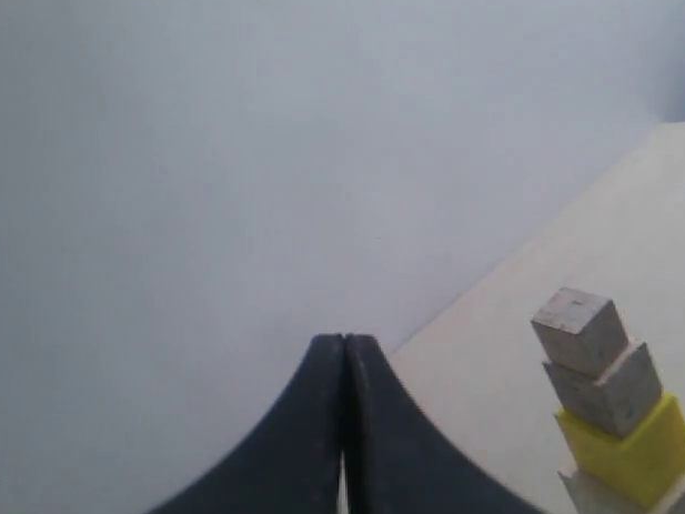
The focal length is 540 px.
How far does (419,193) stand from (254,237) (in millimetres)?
259

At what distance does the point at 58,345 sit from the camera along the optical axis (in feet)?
2.02

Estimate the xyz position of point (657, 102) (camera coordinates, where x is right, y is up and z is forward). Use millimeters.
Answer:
(588, 289, 1016)

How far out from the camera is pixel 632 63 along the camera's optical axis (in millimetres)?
966

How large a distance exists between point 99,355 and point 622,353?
1.766 ft

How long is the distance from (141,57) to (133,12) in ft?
0.15

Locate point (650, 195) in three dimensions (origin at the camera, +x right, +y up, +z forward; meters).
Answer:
(0.486, 0.097, 0.867)

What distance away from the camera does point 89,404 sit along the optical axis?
25.32 inches

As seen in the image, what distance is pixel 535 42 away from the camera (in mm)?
856

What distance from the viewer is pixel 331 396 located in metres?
0.09

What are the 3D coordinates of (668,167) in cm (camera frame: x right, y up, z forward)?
(54.1, 15.0, 90.9)

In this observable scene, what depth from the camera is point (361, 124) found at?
740 mm

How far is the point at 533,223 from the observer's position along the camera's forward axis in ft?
3.02

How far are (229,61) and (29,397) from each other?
1.441 ft

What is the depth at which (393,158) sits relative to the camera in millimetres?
772

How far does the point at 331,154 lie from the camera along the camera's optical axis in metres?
0.73

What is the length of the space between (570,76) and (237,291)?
651 millimetres

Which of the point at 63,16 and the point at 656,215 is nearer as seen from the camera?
the point at 63,16

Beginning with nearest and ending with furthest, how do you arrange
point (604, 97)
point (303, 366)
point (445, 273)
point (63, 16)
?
point (303, 366) → point (63, 16) → point (445, 273) → point (604, 97)

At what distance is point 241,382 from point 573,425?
1.439 feet

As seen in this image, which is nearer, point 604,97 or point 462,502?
point 462,502

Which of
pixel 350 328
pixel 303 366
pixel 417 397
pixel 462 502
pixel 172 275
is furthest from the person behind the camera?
pixel 350 328
